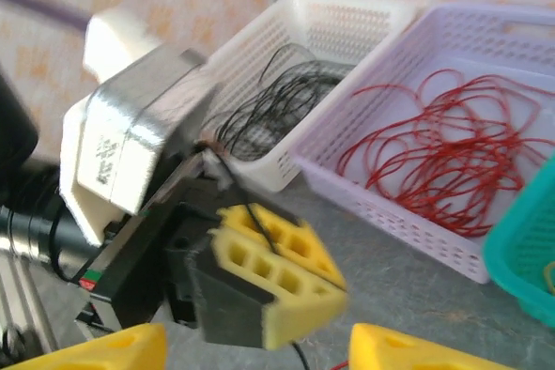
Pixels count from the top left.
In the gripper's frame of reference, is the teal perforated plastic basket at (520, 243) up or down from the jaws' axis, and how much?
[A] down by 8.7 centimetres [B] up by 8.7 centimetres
[A] down by 8.7 centimetres
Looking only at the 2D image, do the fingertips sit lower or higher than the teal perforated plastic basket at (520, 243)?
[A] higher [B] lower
[B] lower
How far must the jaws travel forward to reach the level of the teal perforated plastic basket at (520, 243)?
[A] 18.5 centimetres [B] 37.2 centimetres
[A] 18.5 centimetres
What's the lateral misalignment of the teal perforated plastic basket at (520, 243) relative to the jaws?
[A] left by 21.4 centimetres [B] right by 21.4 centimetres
[B] right by 21.4 centimetres
